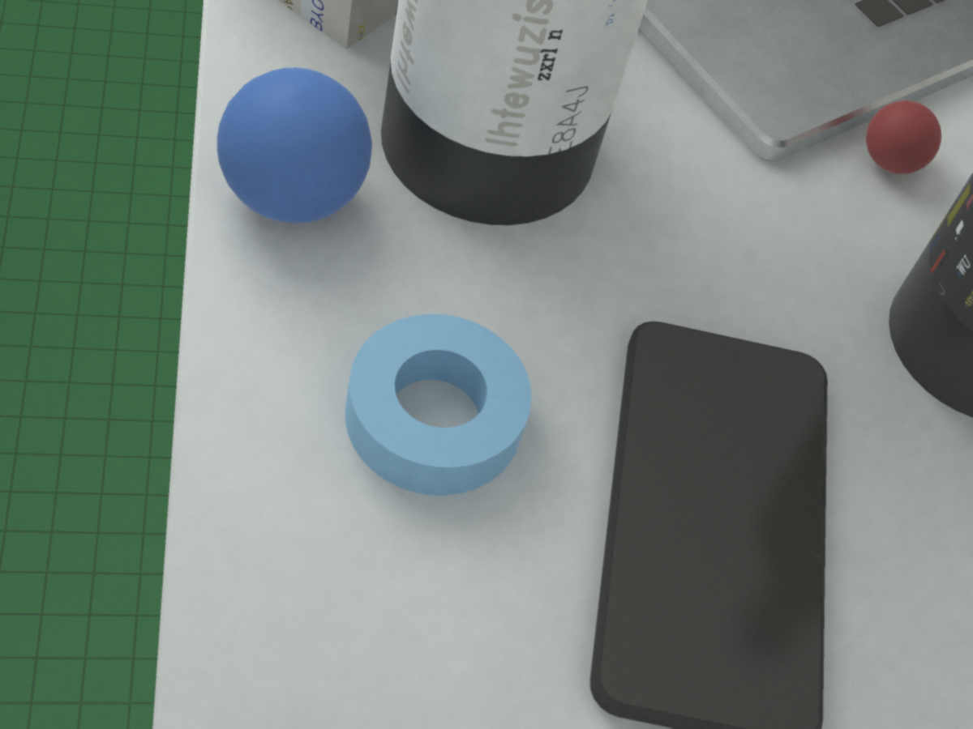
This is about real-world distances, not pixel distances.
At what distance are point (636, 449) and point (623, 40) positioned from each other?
0.143 m

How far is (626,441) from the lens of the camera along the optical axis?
1.694 ft

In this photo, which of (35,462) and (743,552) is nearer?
(743,552)

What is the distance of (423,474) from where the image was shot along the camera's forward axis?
1.610 ft

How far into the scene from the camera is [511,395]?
1.662 feet

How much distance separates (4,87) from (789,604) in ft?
4.600

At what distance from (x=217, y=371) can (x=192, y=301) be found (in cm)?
3.2

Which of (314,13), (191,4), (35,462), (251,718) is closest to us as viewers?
(251,718)

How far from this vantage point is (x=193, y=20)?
1.776 m

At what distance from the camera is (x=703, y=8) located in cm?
64.8

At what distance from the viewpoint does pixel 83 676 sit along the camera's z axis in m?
1.298

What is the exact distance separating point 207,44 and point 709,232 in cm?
21.9

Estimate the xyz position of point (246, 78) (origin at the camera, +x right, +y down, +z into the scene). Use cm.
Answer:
(-9.7, -11.6, 59.8)

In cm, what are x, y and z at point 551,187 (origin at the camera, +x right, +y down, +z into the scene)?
(2.5, -6.8, 56.4)

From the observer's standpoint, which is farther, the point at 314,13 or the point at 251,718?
the point at 314,13

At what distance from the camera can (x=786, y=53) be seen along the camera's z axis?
25.18 inches

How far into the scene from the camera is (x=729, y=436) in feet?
1.721
